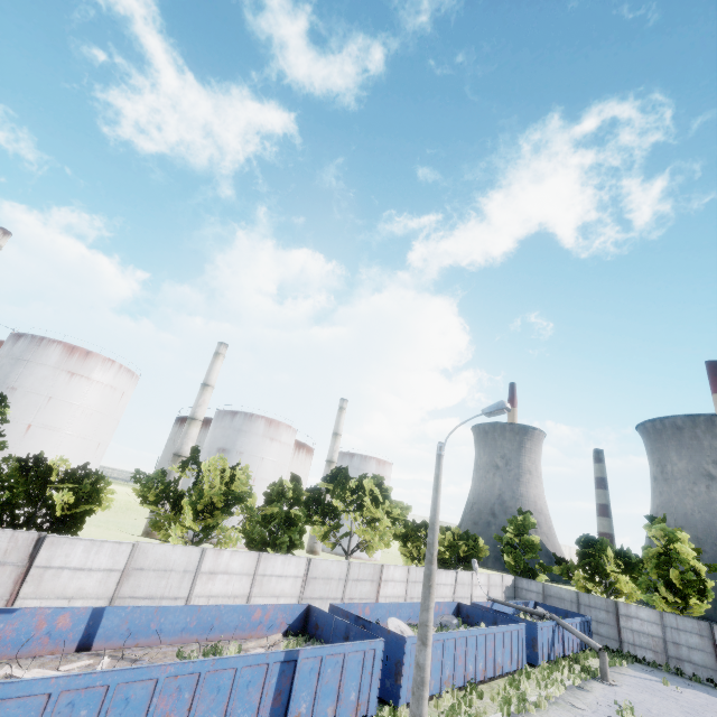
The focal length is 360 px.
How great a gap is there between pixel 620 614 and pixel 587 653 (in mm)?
7385

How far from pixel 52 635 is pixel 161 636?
3.09 meters

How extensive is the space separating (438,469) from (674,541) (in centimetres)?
3237

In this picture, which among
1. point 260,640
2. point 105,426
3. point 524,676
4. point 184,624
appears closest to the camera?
point 184,624

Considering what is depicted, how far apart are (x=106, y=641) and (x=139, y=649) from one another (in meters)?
0.99

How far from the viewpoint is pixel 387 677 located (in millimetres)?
13578

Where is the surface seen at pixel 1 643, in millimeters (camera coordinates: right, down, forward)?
(-9214, 7363, 9258)

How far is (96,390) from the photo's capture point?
1516 inches

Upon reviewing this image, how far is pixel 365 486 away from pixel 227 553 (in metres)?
12.0

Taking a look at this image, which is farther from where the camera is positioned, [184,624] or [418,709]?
[184,624]

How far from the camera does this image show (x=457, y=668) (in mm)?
15758

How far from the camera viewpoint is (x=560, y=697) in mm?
17438

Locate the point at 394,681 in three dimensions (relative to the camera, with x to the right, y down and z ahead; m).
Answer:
(1.35, 12.01, 13.32)

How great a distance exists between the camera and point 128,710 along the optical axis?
7555mm

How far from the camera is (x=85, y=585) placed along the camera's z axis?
12570 millimetres

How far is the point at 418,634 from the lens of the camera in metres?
10.5

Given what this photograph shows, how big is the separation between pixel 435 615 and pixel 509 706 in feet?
25.3

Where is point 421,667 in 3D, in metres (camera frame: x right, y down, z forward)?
(1.77, 8.64, 10.03)

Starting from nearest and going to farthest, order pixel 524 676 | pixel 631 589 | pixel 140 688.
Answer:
pixel 140 688 < pixel 524 676 < pixel 631 589

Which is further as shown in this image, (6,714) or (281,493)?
(281,493)

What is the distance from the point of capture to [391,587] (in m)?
23.4

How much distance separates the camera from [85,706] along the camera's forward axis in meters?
7.11

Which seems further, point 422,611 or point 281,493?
point 281,493
